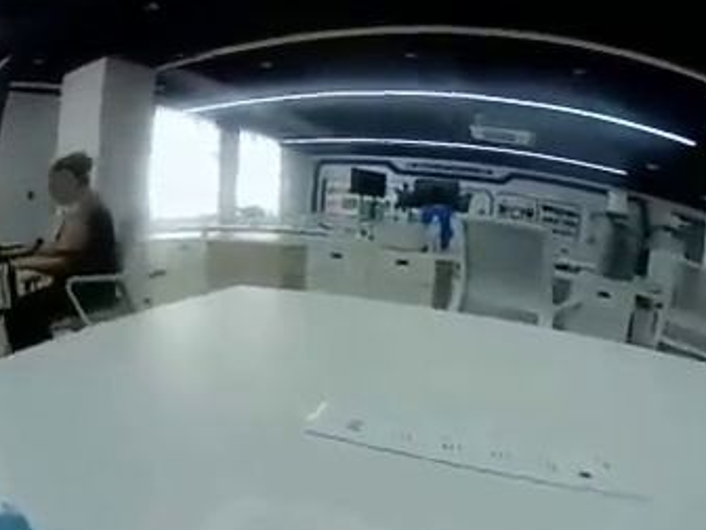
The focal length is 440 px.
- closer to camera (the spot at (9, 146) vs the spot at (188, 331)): The spot at (188, 331).
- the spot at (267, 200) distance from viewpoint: 6.1 metres.
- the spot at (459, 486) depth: 0.3 metres.
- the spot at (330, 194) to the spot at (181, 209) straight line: 2.2 metres.
